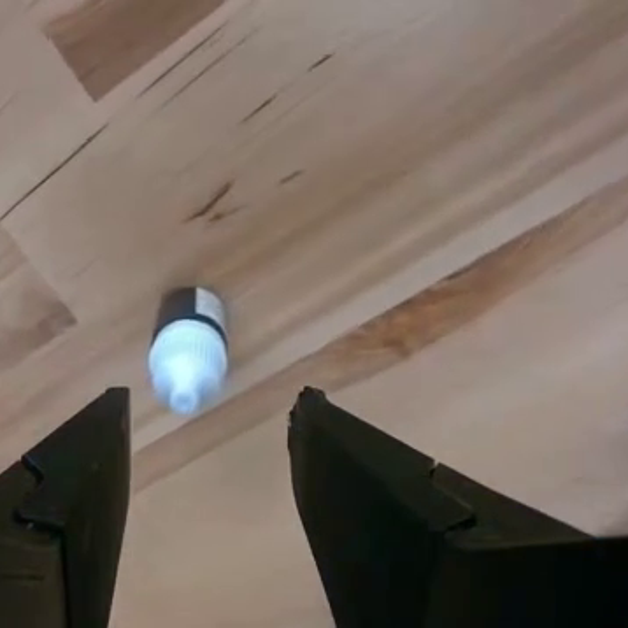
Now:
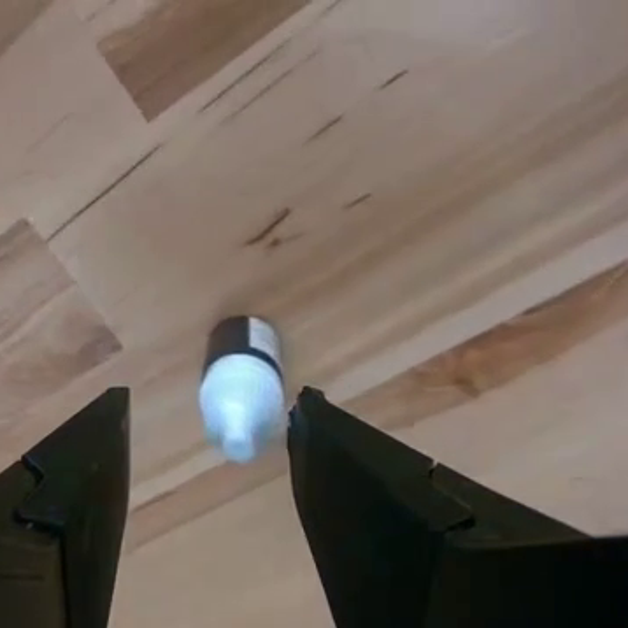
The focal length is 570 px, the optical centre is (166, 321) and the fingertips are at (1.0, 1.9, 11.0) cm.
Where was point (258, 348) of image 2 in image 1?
[204, 313]
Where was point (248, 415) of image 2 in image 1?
[193, 375]
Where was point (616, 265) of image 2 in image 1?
[525, 233]
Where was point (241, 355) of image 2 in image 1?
[187, 320]
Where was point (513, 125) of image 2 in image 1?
[428, 105]
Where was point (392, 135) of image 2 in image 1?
[321, 115]
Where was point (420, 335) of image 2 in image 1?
[354, 301]
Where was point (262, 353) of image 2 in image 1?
[207, 318]
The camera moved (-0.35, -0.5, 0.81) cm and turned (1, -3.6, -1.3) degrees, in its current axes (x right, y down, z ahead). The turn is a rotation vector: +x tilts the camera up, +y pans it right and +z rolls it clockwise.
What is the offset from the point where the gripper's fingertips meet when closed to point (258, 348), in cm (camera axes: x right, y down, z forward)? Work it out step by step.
Match in image 1: (204, 313)
Lens distortion: small
With the camera's turn undone = (204, 313) rotated by (-1, 3.6, 1.3) degrees = (240, 324)
Disparity in y = 324 - 348 = -24 px
Pixels from centre = 324 - 321 = 3 px
Depth = (focal length · move down - pixels from centre · move ahead) / disparity = (570 · (-0.5) - 3 · 0.81) / (-24) = (-285 - 2.43) / (-24) = -287.43 / (-24) = 12.0 cm
Right of the camera = (x - centre x) · depth / focal length = (258 - 166) · 12.0 / 570 = 1.9 cm
Down from the camera = (y - centre y) · depth / focal length = (348 - 321) · 12.0 / 570 = 0.6 cm
Offset = (right, down, depth) - fingertips = (1.9, 0.6, 12.0) - (1.0, 1.9, 11.0) = (0.9, -1.3, 1.0) cm
Is that point where the fingertips would close? maybe
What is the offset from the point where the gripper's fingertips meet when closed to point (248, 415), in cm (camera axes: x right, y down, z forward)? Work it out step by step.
Match in image 1: (193, 375)
Lens distortion: small
With the camera's turn undone = (193, 375) rotated by (-1, 3.6, 1.3) degrees = (228, 386)
Disparity in y = 386 - 415 = -29 px
Pixels from centre = 386 - 321 = 65 px
Depth = (focal length · move down - pixels from centre · move ahead) / disparity = (570 · (-0.5) - 65 · 0.81) / (-29) = (-285 - 52.65) / (-29) = -337.65 / (-29) = 11.6 cm
Right of the camera = (x - centre x) · depth / focal length = (248 - 166) · 11.6 / 570 = 1.7 cm
Down from the camera = (y - centre y) · depth / focal length = (415 - 321) · 11.6 / 570 = 1.9 cm
Offset = (right, down, depth) - fingertips = (1.7, 1.9, 11.6) - (1.0, 1.9, 11.0) = (0.7, 0.0, 0.6) cm
Is that point where the fingertips would close? maybe
